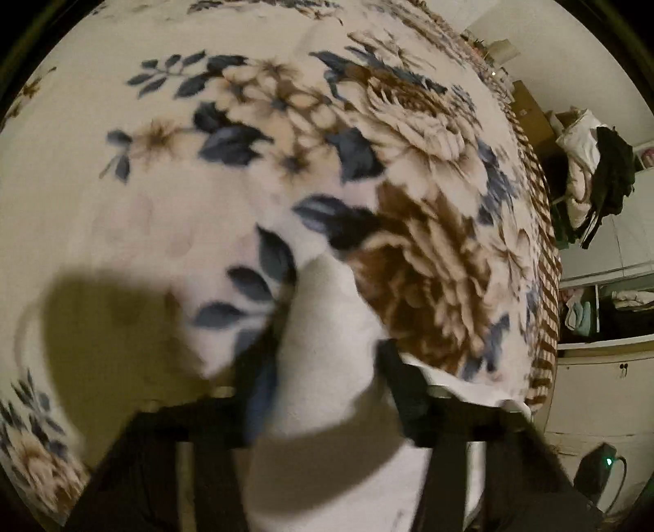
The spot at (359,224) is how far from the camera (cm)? Approximately 14.1 cm.
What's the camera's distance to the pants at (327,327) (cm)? Close to 10.8 cm.
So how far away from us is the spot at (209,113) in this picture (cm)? 11.0 cm.
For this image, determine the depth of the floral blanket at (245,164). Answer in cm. Close to 11.6 cm.
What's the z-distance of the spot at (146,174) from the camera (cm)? Around 9.3 cm.
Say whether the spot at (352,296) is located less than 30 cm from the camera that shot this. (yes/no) yes
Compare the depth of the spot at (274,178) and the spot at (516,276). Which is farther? Farther: the spot at (516,276)
